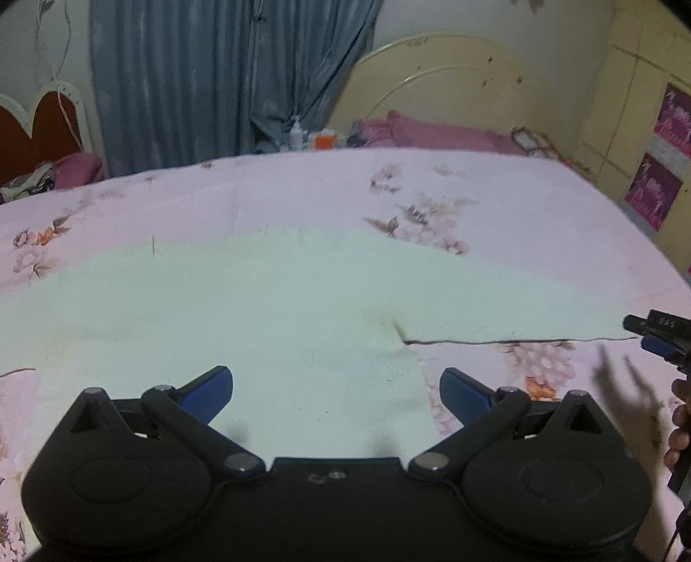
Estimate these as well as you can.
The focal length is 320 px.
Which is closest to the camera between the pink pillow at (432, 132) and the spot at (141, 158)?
The spot at (141, 158) is closest.
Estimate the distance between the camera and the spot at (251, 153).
56.2 inches from the camera.
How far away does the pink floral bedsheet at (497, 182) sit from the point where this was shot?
Its depth is about 21.6 inches.
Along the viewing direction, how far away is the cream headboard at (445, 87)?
It's 55.9 inches away.
